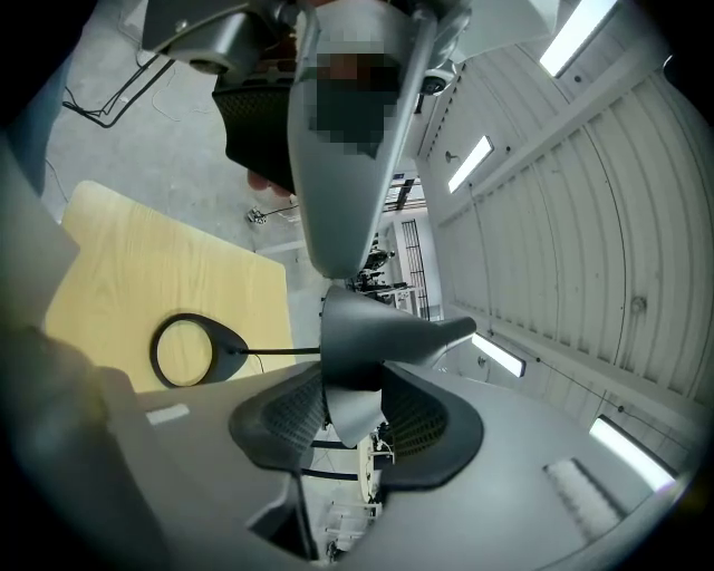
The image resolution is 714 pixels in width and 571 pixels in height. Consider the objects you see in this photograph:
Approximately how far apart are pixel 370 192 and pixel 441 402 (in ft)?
0.289

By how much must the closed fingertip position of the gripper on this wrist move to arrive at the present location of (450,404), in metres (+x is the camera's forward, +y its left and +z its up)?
(-0.051, -0.048, -0.001)

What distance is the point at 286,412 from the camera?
2.60 inches

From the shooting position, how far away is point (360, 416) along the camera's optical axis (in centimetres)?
10.3

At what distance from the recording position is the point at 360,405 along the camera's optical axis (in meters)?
0.103

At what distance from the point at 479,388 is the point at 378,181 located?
0.097 m

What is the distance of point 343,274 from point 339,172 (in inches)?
2.19

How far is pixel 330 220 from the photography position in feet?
0.209

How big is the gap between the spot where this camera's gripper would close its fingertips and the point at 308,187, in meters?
0.100

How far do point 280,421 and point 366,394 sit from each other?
2.45 inches

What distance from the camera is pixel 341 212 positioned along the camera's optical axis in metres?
0.060

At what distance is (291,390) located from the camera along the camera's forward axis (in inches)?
2.70

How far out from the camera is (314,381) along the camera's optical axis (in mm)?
87

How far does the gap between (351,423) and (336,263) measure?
0.377ft

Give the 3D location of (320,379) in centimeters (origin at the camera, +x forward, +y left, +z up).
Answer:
(9.3, 2.0, -6.2)

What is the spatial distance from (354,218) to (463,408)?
8.9 cm

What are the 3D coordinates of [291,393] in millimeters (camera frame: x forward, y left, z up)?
(69, 29, -55)

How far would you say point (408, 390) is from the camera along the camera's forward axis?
8.1cm

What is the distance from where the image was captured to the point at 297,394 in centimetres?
7.3

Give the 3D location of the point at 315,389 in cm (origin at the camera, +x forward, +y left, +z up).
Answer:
(8.8, 2.3, -6.7)
